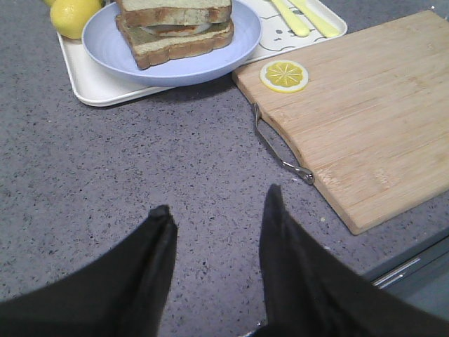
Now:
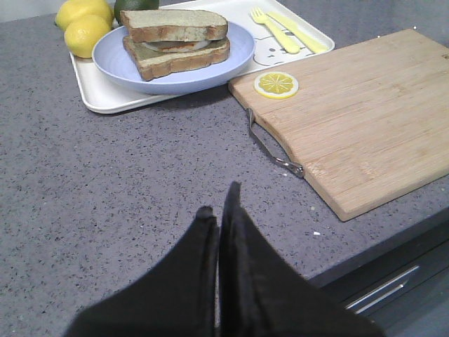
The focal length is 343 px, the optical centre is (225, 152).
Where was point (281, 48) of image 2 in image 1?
[289, 30]
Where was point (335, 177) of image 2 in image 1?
[348, 187]
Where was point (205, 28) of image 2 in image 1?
[207, 10]
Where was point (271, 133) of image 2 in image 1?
[279, 132]
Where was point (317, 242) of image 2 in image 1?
hidden
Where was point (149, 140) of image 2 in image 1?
[146, 137]
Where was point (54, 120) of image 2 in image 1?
[43, 113]
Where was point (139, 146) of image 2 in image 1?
[137, 145]
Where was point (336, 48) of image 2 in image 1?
[349, 31]
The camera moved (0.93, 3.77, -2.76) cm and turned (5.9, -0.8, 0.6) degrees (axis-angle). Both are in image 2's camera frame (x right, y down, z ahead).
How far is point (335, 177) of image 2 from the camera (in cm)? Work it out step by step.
Same point in image 1: (348, 187)
Lens distortion: small
Without the rotation = (348, 187) rotated by (-5.9, 0.8, -0.6) degrees = (356, 222)
Shift in y = 222 − 177 = 45 px
Pixels from centre = 222 − 152 = 70 px
Depth = (focal length × move down − pixels from centre × move ahead) ÷ shift = (343 × 3.77 − 70 × (-2.76)) ÷ 45 = (1293.11 − (-193.2)) ÷ 45 = 1486.31 ÷ 45 = 33.0 cm
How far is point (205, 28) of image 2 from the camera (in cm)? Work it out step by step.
Same point in image 1: (207, 10)
Lens distortion: small
Without the rotation = (207, 10) rotated by (-5.9, 0.8, -0.6) degrees = (211, 50)
Shift in y = 50 − 28 = 22 px
Pixels from centre = 50 − 152 = -102 px
Depth = (focal length × move down − pixels from centre × move ahead) ÷ shift = (343 × 3.77 − (-102) × (-2.76)) ÷ 22 = (1293.11 − 281.52) ÷ 22 = 1011.59 ÷ 22 = 46.0 cm
